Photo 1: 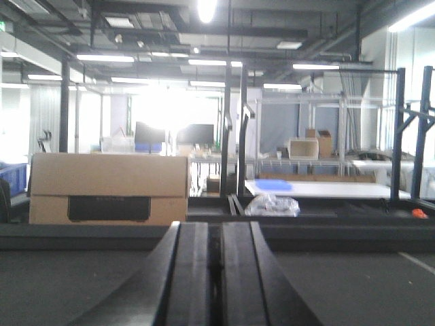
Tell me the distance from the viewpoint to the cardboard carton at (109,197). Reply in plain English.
The estimated depth of the cardboard carton at (109,197) from the camera is 109.0 cm.

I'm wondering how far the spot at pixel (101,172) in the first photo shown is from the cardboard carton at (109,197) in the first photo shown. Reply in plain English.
The distance separating the cardboard carton at (109,197) in the first photo shown and the spot at pixel (101,172) in the first photo shown is roughly 8.3 cm.

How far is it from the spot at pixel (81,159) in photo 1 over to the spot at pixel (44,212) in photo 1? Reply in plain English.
Measured point to point, the spot at pixel (81,159) in photo 1 and the spot at pixel (44,212) in photo 1 are 20.3 cm apart.

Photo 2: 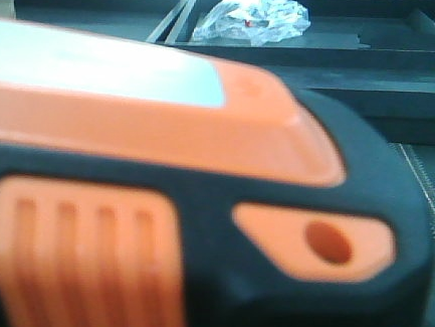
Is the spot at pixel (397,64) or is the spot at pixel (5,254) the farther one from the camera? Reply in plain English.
Of the spot at pixel (397,64) and the spot at pixel (5,254), the more remote from the camera is the spot at pixel (397,64).

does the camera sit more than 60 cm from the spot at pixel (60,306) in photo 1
Yes

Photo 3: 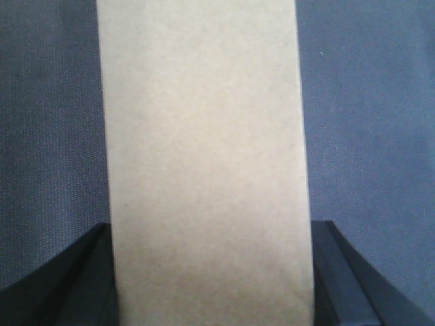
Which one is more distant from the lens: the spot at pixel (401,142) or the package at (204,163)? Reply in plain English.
Between the spot at pixel (401,142) and the package at (204,163), the object deeper in the scene is the spot at pixel (401,142).

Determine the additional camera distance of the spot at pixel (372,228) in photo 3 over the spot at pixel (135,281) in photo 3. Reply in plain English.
The distance from the camera to the spot at pixel (372,228) in photo 3 minus the distance to the spot at pixel (135,281) in photo 3 comes out to 31.3 cm.

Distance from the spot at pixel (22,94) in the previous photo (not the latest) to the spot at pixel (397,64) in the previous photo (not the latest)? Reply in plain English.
The 3D distance between the spot at pixel (397,64) in the previous photo (not the latest) and the spot at pixel (22,94) in the previous photo (not the latest) comes to 95.2 cm.

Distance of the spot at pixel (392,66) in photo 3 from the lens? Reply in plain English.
The camera's distance to the spot at pixel (392,66) in photo 3 comes out to 43.1 cm.

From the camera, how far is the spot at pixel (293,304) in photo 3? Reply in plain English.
The camera sees the spot at pixel (293,304) in photo 3 at a depth of 7.7 cm.

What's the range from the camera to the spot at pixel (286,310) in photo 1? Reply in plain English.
The distance between the lens and the spot at pixel (286,310) in photo 1 is 7.3 cm.

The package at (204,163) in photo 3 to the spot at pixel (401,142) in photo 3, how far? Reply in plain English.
The spot at pixel (401,142) in photo 3 lies at a distance from the package at (204,163) in photo 3 of about 42.2 cm.

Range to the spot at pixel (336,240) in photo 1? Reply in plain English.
The scene depth at the spot at pixel (336,240) in photo 1 is 107.2 cm.

